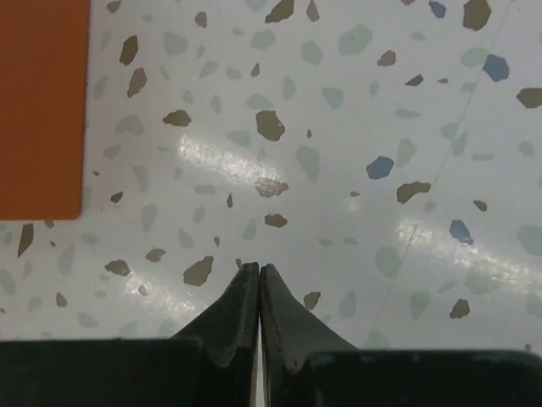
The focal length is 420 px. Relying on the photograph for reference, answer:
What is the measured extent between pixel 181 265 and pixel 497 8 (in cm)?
23.7

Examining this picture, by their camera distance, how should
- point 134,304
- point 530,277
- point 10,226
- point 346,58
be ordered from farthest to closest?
point 10,226 → point 134,304 → point 346,58 → point 530,277

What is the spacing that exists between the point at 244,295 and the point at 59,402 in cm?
7.8

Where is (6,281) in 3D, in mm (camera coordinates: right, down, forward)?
(-195, 58, 298)

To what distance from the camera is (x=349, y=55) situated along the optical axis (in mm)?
249

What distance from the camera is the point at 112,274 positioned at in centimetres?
27.8

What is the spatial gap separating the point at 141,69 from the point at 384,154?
16.9cm

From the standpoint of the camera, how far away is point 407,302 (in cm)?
23.5

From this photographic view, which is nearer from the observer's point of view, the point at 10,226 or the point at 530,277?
the point at 530,277

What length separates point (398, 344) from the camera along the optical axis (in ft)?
0.773

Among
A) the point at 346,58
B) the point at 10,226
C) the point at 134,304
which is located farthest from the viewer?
the point at 10,226

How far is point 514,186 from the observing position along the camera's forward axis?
0.742 feet

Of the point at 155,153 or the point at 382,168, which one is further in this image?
the point at 155,153

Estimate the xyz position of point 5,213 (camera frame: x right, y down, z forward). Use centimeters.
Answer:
(-14.7, 0.5, 22.6)

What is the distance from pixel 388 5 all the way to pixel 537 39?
82 mm

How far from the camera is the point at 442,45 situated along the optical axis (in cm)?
23.8

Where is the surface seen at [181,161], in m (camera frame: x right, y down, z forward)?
(-0.058, -0.027, 0.270)

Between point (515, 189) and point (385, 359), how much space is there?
23.0 centimetres

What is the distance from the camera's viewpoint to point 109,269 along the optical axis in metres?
0.279

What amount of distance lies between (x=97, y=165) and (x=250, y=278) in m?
0.202

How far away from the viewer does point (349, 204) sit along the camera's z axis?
24.5 cm

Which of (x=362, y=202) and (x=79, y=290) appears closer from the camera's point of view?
(x=362, y=202)

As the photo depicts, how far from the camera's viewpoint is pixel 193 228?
0.266 m
